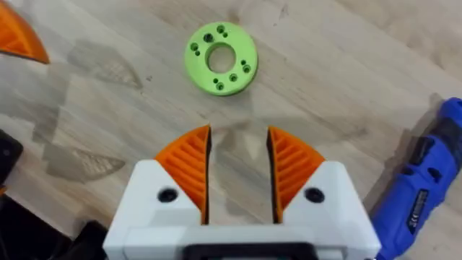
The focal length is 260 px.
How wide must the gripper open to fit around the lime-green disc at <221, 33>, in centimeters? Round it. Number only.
9

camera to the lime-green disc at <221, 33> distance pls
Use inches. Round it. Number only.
13

